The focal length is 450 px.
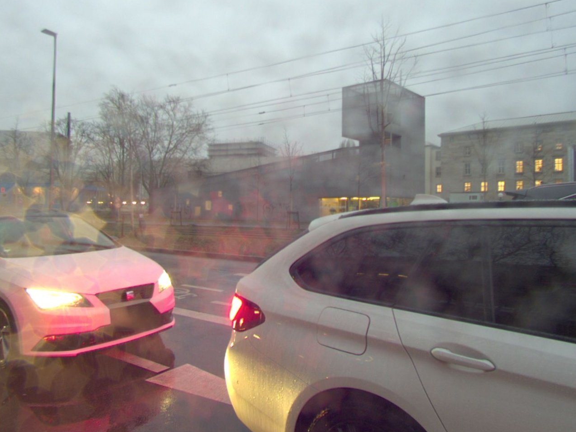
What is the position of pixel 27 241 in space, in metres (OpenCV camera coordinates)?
(-3.88, 0.38, 6.48)

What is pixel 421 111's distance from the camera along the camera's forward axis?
49.3 meters

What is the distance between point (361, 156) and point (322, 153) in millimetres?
4623

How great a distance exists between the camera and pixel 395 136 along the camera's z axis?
4530 centimetres

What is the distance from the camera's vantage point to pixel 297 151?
25.8 meters

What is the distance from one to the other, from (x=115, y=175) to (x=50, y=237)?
186ft

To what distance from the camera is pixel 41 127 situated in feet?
229

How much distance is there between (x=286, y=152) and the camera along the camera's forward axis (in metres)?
25.7

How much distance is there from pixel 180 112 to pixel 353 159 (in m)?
43.3

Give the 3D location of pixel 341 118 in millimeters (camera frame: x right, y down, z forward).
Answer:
(5354, -9525, 45610)

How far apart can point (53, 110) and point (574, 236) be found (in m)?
20.8

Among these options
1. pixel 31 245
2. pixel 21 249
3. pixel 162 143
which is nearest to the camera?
pixel 31 245

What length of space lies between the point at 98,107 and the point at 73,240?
75.6m

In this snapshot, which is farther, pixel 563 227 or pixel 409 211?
pixel 409 211

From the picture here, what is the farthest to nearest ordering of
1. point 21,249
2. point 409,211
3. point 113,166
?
point 113,166 → point 21,249 → point 409,211

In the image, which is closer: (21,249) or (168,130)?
(21,249)

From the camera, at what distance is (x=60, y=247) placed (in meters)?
5.94

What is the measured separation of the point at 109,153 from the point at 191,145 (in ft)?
56.6

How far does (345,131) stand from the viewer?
150ft

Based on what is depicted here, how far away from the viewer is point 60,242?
597cm

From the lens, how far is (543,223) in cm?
183

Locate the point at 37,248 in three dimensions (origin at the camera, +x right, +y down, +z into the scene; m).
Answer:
(-3.26, 0.41, 5.68)

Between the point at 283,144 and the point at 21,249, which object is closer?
the point at 21,249
